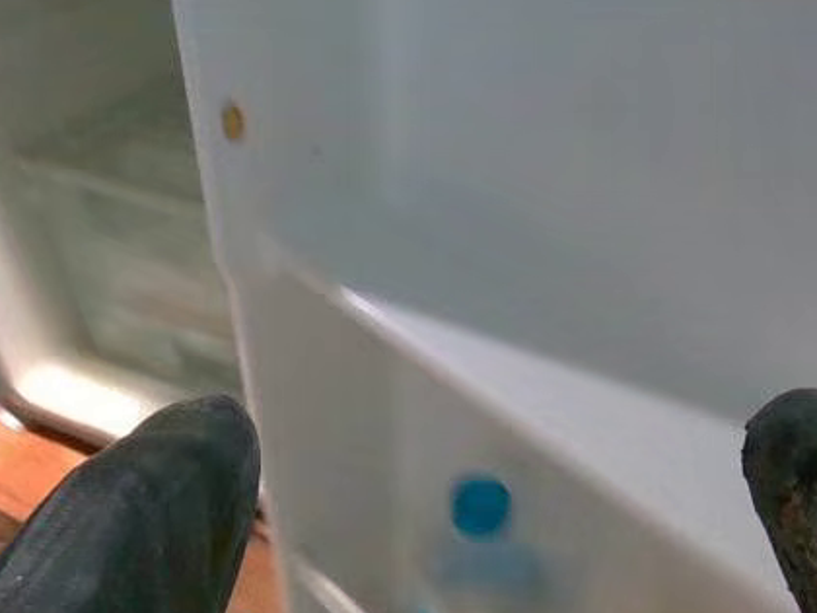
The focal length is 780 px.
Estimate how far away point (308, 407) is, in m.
0.400
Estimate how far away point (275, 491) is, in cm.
44.4
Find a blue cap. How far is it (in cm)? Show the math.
Position in the image: (481, 499)
Endpoints: (481, 475), (481, 536)
Span in pixels = 536 − 475 = 61 px
Actual span ≈ 2.8 cm
Depth = focal length × actual span / span in pixels = 780 × 2.8 / 61 = 35.8 cm
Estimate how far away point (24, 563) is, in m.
0.062
